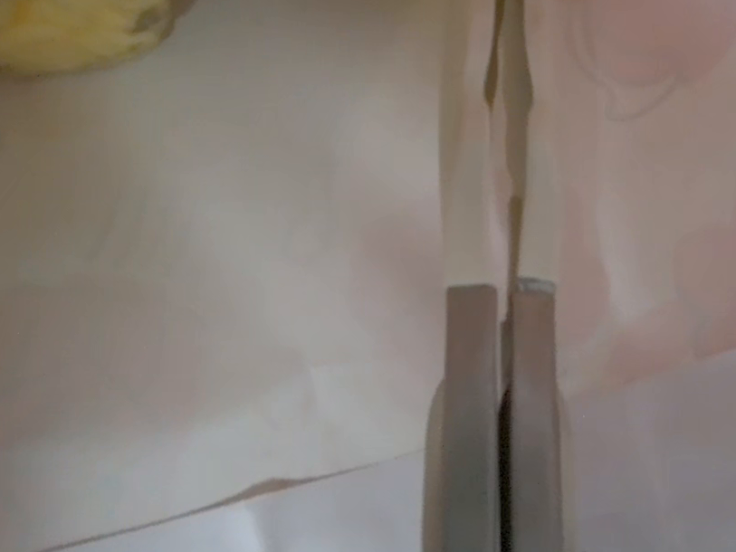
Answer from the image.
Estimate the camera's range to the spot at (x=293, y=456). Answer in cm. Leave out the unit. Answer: 15.3
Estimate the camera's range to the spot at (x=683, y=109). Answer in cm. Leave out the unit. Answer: 14.1
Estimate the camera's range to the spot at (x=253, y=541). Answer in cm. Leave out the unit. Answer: 15.5
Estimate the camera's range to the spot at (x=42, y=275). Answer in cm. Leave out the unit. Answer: 17.3
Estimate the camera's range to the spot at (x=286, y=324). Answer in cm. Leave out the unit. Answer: 15.5
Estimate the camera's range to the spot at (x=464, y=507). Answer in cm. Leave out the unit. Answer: 7.8
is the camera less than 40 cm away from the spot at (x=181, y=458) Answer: Yes.
